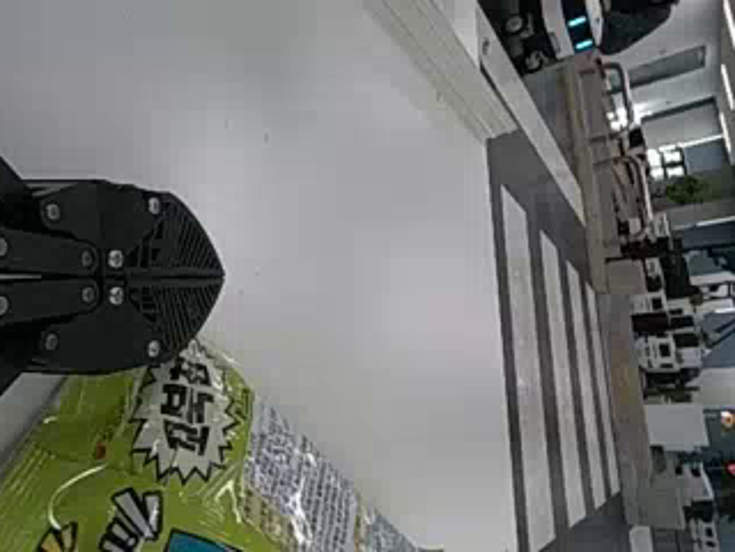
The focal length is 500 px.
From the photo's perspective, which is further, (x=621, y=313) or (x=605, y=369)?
(x=621, y=313)

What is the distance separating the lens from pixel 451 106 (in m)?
0.552

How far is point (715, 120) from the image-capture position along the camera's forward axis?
37.994 ft

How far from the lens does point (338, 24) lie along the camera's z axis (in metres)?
0.376

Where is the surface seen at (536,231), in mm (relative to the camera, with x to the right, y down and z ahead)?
(1354, -360, 3995)

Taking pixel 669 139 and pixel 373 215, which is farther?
pixel 669 139

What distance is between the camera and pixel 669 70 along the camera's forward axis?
37.323ft

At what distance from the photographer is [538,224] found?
4.083m

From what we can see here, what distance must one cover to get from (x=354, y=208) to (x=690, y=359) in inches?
384.95

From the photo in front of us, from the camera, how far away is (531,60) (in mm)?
4320

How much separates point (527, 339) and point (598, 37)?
8.411 ft

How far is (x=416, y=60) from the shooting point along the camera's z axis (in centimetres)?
48.5

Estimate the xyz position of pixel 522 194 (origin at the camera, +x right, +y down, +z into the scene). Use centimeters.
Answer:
(117.9, -62.2, 378.8)

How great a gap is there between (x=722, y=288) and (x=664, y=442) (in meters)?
4.824

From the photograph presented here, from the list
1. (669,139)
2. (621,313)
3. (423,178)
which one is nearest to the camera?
(423,178)

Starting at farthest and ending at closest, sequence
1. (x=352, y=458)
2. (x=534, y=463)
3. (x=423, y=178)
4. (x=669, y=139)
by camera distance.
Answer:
(x=669, y=139) → (x=534, y=463) → (x=423, y=178) → (x=352, y=458)

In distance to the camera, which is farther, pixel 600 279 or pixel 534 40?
pixel 600 279

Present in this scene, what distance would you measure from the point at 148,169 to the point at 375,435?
21.2 centimetres

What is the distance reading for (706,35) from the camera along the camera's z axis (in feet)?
35.003

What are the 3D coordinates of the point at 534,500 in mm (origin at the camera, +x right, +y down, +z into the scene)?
(975, 1315, 2910)

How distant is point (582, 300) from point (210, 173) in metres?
5.506

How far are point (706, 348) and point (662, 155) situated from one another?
6.250m

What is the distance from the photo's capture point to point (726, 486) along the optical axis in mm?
11494
